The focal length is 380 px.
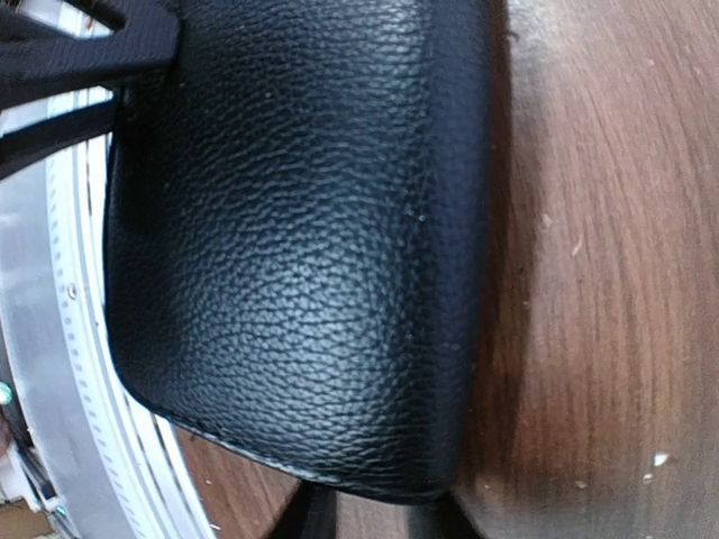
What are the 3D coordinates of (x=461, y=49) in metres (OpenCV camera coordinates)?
(0.018, -0.041, 0.063)

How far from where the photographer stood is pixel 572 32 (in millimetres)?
65

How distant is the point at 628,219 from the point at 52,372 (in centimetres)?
39.4

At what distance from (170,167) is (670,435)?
136mm

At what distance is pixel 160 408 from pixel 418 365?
0.07 metres

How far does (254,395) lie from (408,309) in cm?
4.1

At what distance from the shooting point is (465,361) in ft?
0.23

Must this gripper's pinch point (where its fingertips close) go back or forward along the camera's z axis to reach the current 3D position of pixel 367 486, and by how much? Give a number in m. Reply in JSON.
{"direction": "back", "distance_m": 0.022}

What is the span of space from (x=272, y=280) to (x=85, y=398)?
0.785ft

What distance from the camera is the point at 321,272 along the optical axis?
0.229ft

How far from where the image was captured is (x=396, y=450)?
6.9cm

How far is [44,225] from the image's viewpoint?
0.715 ft

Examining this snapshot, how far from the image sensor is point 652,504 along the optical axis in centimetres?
6.4

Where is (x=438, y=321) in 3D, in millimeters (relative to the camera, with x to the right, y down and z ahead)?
(13, 9, 64)

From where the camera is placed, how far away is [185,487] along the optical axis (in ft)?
0.52

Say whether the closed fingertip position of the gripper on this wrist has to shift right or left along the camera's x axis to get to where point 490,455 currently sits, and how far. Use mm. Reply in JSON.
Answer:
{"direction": "right", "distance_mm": 30}

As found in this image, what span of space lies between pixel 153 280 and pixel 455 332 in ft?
0.24

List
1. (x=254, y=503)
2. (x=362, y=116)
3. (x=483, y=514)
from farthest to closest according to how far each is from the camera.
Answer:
(x=254, y=503), (x=483, y=514), (x=362, y=116)

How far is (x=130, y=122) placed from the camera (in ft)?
0.28

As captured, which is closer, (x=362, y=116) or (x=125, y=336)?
(x=362, y=116)

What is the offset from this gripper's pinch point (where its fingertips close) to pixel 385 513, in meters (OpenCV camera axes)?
(0.005, 0.022, 0.009)

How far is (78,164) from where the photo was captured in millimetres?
181

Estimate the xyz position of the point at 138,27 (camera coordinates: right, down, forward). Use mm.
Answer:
(-55, -58, 68)

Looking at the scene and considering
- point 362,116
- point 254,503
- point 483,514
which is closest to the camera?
point 362,116

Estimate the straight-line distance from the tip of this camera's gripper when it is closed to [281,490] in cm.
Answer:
5.2

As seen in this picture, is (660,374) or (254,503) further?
(254,503)

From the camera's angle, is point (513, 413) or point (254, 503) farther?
point (254, 503)
